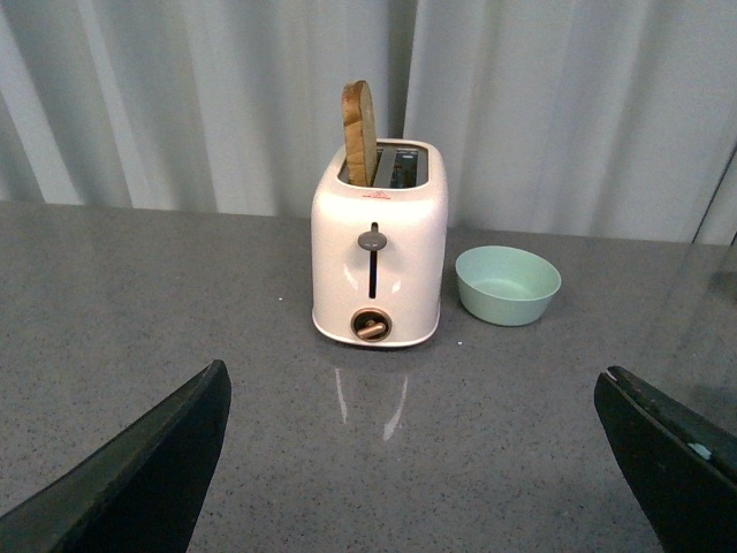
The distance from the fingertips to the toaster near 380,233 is 11.4in.
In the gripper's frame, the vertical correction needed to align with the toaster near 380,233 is 3.4in down.
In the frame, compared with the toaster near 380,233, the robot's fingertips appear lower.
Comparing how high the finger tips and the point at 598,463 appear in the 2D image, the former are higher.
